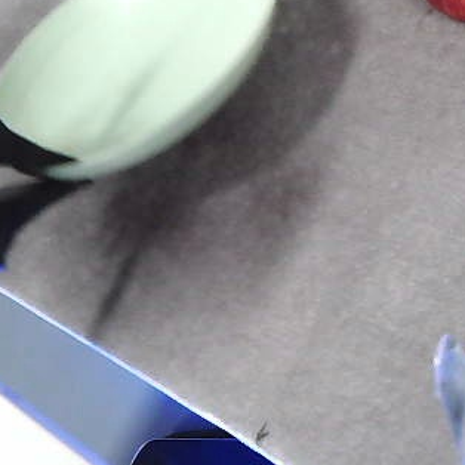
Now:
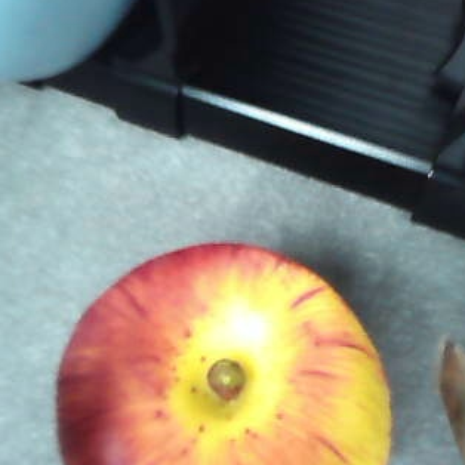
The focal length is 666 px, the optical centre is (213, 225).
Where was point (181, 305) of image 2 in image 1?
out of view
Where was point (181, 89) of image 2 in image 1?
out of view
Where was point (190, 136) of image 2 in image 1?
out of view
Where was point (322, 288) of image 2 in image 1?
out of view
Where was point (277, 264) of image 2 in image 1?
out of view
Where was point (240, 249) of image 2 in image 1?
out of view
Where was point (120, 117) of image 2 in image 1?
out of view
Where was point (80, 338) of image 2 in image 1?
out of view
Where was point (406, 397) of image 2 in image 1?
out of view
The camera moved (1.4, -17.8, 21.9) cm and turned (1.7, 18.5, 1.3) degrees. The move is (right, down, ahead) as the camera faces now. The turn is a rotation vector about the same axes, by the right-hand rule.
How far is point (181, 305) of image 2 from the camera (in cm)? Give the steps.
In image 1: out of view, so can't triangulate
Depth ≈ 13.1 cm
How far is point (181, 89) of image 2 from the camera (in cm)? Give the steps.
In image 1: out of view, so can't triangulate
Depth ≈ 20.2 cm
